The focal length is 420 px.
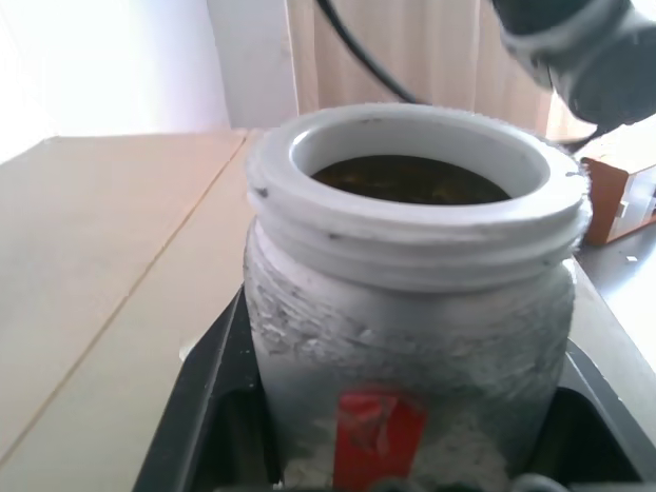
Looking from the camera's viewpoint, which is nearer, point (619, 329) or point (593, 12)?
point (593, 12)

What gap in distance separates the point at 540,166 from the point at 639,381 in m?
0.258

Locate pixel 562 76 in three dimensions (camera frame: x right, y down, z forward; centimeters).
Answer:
(12.3, -8.9, 21.3)

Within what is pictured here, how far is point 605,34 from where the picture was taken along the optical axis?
0.635ft

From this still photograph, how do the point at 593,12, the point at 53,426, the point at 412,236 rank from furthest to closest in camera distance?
the point at 53,426, the point at 593,12, the point at 412,236

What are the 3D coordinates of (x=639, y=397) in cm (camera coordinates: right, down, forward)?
(17.8, 8.7, 23.2)

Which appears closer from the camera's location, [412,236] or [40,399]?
[412,236]

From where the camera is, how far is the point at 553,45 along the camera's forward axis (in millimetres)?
202

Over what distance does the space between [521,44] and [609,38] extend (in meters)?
0.038

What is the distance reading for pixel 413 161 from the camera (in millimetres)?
67

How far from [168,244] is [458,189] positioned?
0.406m

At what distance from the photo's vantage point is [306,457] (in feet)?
0.203

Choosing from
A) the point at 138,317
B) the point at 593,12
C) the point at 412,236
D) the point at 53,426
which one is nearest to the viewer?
the point at 412,236

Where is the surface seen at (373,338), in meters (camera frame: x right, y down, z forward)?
(0.006, 0.012, 0.054)

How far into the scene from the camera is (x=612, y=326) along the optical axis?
0.911ft

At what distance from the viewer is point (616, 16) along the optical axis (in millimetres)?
190

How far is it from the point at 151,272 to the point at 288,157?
0.370m

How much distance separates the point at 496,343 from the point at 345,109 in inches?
1.62

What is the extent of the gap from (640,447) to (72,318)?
0.384m

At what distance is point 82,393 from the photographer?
277 millimetres

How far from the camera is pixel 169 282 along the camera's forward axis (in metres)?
0.374

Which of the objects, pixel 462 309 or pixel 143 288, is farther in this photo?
pixel 143 288

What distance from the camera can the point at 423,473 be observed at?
6.1cm
